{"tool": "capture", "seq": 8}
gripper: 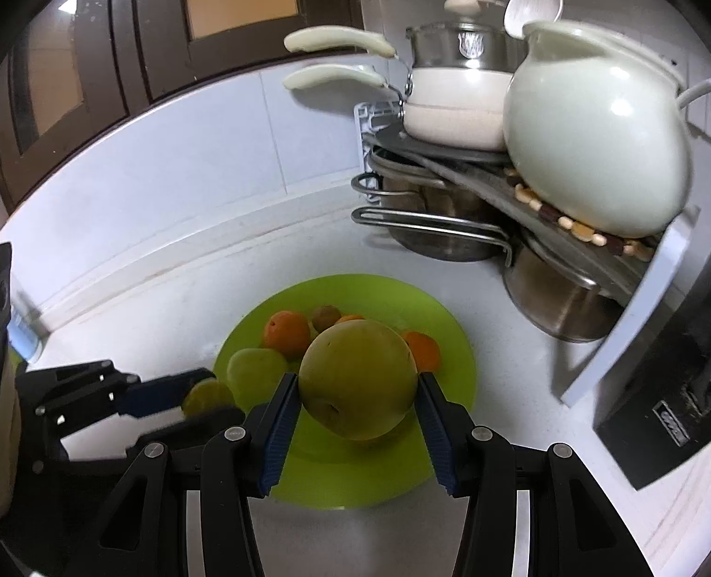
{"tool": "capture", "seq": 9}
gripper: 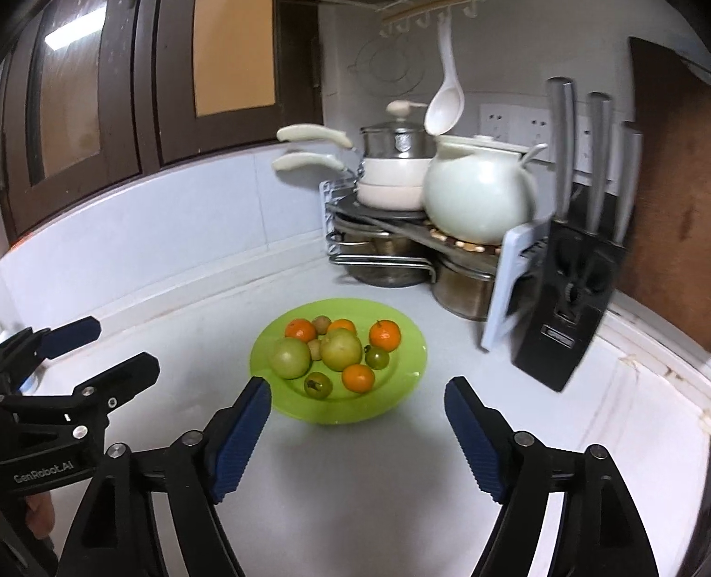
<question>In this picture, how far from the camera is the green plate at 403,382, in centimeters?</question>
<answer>30.4</answer>
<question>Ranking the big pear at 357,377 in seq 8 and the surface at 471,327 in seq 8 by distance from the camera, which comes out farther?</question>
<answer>surface at 471,327 in seq 8</answer>
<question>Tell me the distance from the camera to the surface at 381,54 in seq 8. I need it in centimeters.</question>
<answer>24.6</answer>
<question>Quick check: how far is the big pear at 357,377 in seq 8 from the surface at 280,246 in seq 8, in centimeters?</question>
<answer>33.2</answer>
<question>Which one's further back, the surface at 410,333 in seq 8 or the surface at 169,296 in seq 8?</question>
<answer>surface at 169,296 in seq 8</answer>
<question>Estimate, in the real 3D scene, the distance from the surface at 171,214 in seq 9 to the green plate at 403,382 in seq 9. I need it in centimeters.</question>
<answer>46.3</answer>
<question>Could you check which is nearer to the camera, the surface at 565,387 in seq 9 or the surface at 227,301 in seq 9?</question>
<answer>surface at 565,387 in seq 9</answer>
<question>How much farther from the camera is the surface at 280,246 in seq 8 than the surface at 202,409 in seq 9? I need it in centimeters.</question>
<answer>11.2</answer>
